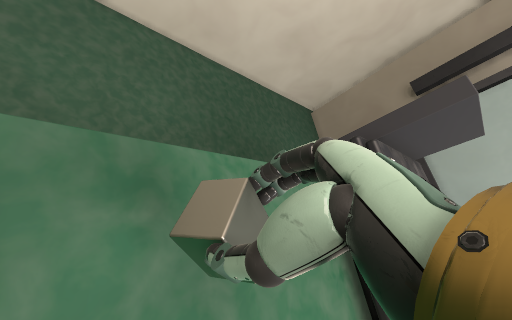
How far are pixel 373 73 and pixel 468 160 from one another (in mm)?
1345

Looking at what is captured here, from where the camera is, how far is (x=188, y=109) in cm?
135.8

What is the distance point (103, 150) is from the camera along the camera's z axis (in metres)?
0.239

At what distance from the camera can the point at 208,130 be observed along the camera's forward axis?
1401 millimetres

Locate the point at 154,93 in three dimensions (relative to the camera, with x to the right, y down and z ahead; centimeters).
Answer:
(-53.1, -34.8, 123.7)

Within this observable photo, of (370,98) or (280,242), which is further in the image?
(370,98)

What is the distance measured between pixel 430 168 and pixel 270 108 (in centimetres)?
120.6

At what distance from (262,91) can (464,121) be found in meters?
1.675

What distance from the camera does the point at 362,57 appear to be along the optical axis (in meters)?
2.000

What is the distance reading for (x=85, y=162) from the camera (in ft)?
0.732

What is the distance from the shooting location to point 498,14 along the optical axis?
160.9cm

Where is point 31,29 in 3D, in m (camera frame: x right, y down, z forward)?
(-0.896, -0.521, 0.944)

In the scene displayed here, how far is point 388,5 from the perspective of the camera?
1.580 metres

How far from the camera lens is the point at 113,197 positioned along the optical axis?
228mm

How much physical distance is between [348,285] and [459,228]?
477 mm

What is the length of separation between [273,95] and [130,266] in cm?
207.0

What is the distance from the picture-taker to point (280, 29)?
5.210ft

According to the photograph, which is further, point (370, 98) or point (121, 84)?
point (370, 98)

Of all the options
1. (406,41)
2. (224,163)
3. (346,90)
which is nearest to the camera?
(224,163)

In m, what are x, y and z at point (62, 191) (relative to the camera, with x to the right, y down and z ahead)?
(-0.166, 0.027, 0.202)

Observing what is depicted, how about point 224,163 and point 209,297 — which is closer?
point 209,297

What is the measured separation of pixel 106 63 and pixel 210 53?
72.7 centimetres

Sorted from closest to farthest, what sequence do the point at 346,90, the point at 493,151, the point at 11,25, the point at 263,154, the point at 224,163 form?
the point at 224,163
the point at 11,25
the point at 493,151
the point at 263,154
the point at 346,90
